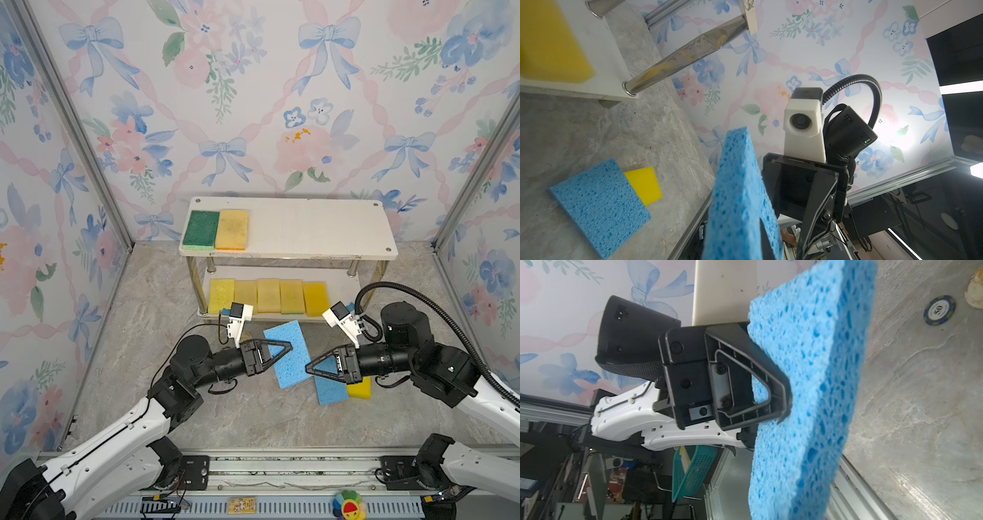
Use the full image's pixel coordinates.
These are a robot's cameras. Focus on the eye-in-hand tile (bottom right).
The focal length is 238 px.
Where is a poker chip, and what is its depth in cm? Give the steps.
Location: (939, 310)
Edges: (933, 298), (945, 321)
Size in the image = √((945 − 933)² + (321 − 298)²) = 26 px
True size ≈ 3.8 cm
Depth = focal length × true size ÷ size in the image = 238 × 3.8 ÷ 26 = 34.8 cm
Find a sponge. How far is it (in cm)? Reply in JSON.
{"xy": [808, 395], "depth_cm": 8.5}
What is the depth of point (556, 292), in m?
0.490
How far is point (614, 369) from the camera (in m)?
0.215
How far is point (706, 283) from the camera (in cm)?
15.5
